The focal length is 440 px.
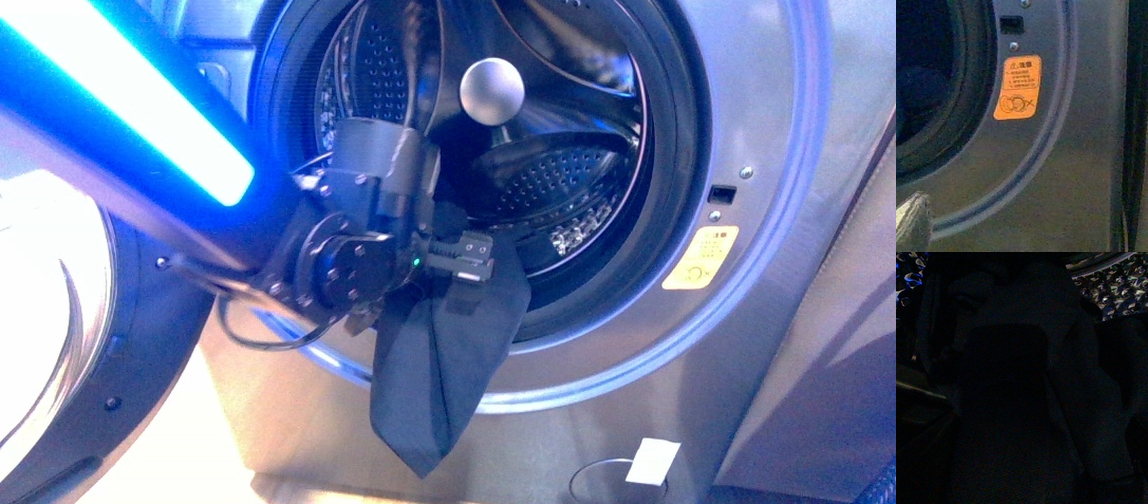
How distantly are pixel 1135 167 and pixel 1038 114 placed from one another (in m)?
0.119

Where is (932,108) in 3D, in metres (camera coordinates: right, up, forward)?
(-0.087, 0.018, 0.442)

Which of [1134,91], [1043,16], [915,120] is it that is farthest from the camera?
[915,120]

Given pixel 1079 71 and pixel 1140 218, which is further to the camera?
pixel 1140 218

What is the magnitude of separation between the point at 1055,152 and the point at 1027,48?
0.345 feet

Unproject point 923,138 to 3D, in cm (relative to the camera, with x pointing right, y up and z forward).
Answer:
(-9.4, -1.1, 43.9)

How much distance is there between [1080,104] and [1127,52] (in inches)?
2.33

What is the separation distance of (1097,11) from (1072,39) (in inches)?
1.19

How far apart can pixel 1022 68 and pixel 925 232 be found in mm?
268

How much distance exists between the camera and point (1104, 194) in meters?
0.425

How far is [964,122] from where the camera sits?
1.348 ft

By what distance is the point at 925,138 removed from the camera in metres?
0.437

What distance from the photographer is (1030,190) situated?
0.435 m

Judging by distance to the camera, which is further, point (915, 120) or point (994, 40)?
point (915, 120)

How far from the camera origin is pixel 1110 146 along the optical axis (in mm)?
394

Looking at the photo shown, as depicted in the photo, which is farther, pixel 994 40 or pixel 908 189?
pixel 908 189

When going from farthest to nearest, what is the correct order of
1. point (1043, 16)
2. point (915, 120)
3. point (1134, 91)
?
1. point (915, 120)
2. point (1134, 91)
3. point (1043, 16)

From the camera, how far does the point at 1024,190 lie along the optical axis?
43.7 cm

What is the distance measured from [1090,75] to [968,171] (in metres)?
0.160

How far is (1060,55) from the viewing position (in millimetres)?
348

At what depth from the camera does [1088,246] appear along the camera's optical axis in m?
0.469

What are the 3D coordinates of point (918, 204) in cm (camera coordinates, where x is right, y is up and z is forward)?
(-2.2, -1.7, 10.1)

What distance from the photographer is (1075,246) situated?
47.2 cm
